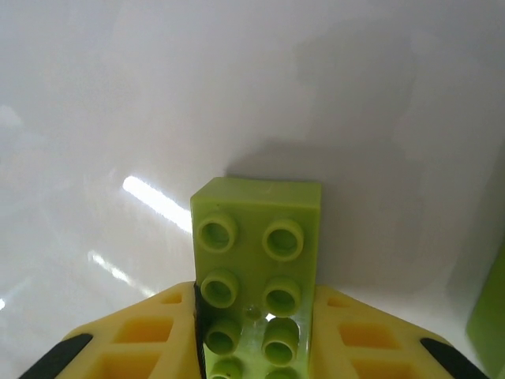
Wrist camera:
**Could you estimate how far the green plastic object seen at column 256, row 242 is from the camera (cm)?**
about 7.6 centimeters

